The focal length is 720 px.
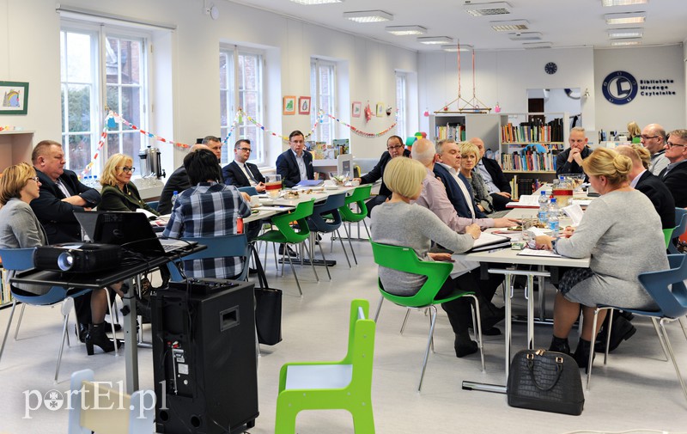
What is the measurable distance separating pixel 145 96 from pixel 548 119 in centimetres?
1205

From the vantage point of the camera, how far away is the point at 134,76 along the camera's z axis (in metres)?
8.43

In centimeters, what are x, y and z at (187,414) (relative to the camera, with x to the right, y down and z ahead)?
(-67, 85, 310)

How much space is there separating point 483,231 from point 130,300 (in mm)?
2554

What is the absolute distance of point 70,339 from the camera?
5059mm

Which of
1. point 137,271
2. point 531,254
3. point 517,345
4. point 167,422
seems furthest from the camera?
point 517,345

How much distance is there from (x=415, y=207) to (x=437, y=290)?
474mm

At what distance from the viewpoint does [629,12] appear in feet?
37.7

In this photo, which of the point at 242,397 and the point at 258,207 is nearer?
the point at 242,397

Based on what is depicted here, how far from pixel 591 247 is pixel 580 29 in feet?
37.1

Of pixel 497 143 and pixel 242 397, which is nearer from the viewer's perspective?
pixel 242 397

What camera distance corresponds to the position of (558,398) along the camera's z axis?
361cm

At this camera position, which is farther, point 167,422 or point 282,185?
point 282,185

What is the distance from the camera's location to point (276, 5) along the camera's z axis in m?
10.1

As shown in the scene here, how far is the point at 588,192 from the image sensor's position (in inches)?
272

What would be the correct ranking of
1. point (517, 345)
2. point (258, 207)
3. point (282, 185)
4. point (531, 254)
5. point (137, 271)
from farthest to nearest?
point (282, 185)
point (258, 207)
point (517, 345)
point (531, 254)
point (137, 271)

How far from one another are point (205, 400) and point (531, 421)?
1597 mm

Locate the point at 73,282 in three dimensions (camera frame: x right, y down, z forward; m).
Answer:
(-0.91, 0.22, 2.43)

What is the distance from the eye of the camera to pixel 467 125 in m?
10.4

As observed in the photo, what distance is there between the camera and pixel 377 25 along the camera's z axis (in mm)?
12594

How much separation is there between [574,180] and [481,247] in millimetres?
3279

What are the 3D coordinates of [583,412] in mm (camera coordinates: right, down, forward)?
(1204, 982, 3619)

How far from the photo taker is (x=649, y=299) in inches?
147
